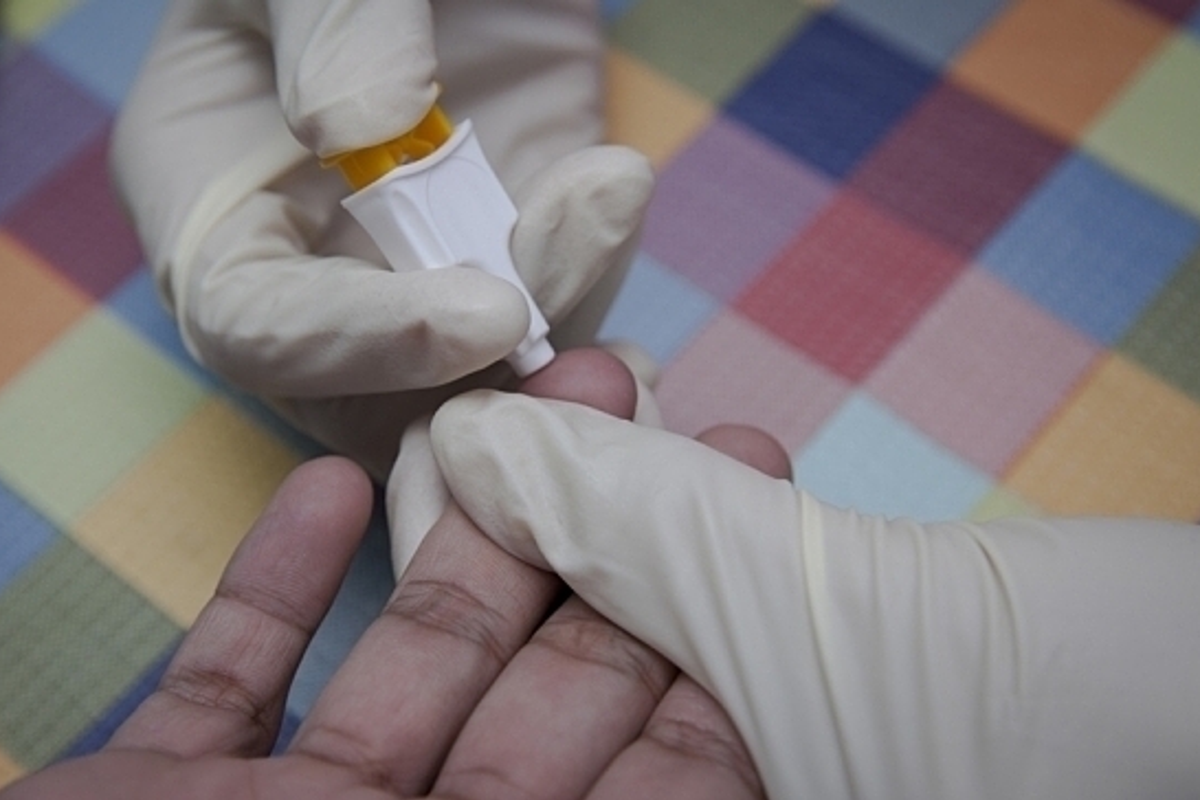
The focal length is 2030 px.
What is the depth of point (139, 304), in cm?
38.3
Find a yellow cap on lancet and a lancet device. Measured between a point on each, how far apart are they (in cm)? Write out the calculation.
Yellow cap on lancet: pixel (394, 150), depth: about 30.6 cm
Lancet device: pixel (442, 212), depth: about 30.5 cm
Gap across the image: about 1.2 cm
Depth gap = 30.6 - 30.5 = 0.1 cm
Total distance = sqrt(gap across the image^2 + depth gap^2) = sqrt(1.2^2 + 0.1^2) = 1.2 cm
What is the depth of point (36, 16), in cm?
42.1
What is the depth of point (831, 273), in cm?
37.3
